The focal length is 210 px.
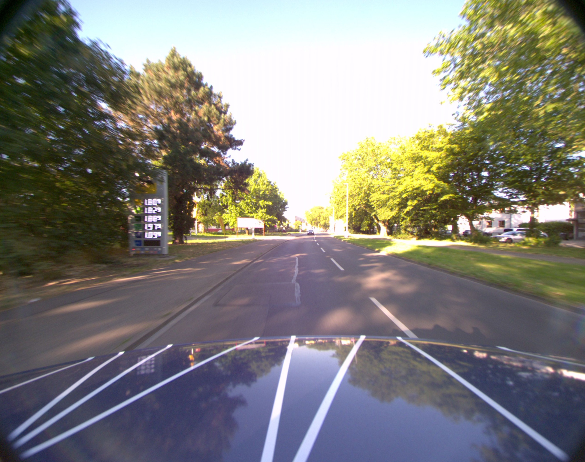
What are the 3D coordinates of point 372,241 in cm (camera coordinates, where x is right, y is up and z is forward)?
(746, -75, 1957)

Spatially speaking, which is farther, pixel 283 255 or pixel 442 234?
pixel 442 234

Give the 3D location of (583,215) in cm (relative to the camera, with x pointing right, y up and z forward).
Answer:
(3868, 235, 2740)

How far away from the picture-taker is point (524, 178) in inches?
674

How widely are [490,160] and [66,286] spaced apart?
33.8 meters

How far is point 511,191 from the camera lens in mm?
18587

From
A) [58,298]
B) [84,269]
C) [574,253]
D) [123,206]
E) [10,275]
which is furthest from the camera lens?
[574,253]

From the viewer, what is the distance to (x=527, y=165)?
60.2 ft

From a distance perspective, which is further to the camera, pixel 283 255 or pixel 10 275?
pixel 283 255

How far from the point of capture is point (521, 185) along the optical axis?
17.6 meters

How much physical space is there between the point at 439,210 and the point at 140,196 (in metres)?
30.1

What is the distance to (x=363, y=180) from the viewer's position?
1310 inches

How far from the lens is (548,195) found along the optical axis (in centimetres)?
1612

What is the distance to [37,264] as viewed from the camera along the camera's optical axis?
589 centimetres

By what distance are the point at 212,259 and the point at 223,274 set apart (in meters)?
3.66

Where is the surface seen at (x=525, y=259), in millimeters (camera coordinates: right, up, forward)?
(9636, -1106, 8544)

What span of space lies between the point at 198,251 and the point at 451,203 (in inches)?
1142

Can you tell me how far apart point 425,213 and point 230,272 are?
30.8 metres

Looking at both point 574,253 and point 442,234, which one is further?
point 442,234

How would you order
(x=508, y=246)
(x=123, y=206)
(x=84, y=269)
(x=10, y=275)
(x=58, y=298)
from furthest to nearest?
(x=508, y=246)
(x=123, y=206)
(x=84, y=269)
(x=10, y=275)
(x=58, y=298)

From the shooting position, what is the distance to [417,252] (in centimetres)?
1085

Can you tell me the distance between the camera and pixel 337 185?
41.4m

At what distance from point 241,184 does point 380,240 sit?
46.2 ft
